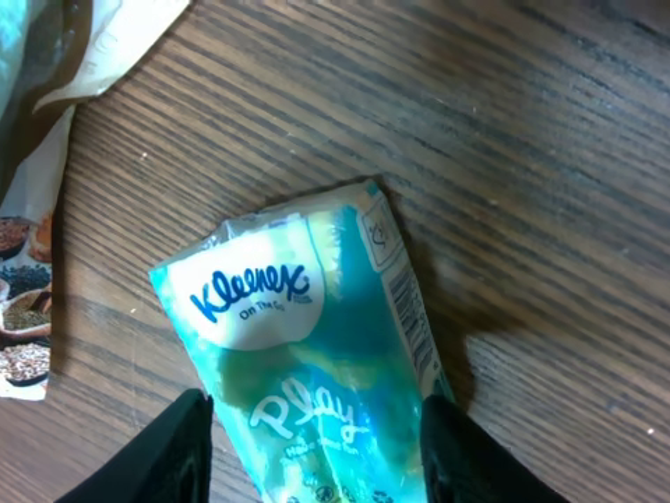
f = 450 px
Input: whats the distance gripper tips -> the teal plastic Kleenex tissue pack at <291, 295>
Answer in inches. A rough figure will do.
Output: 1 inch
